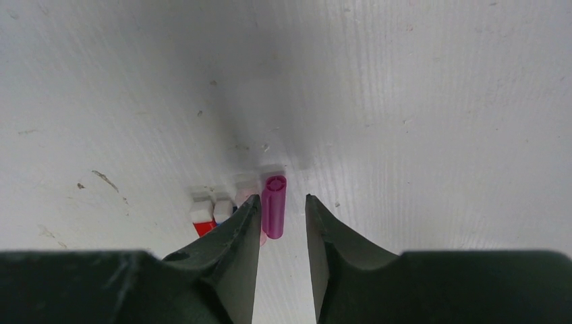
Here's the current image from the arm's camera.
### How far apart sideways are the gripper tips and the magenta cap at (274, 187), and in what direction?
Measured sideways from the fingers, the position of the magenta cap at (274, 187) is 0.5 centimeters to the left.

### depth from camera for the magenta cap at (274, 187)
The distance between the lens and the magenta cap at (274, 187) is 15.9 centimeters.

